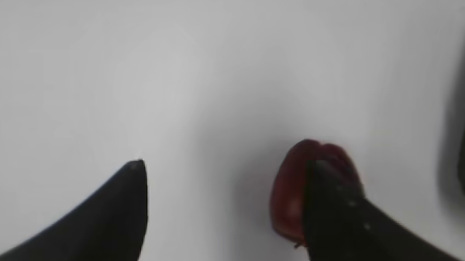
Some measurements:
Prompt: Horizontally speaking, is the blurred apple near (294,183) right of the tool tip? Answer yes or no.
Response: yes

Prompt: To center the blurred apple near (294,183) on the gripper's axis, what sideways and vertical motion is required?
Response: It's 5.3 centimeters right and 9.4 centimeters down.

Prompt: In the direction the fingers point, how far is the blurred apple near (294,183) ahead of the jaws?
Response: Still 13.9 centimeters.

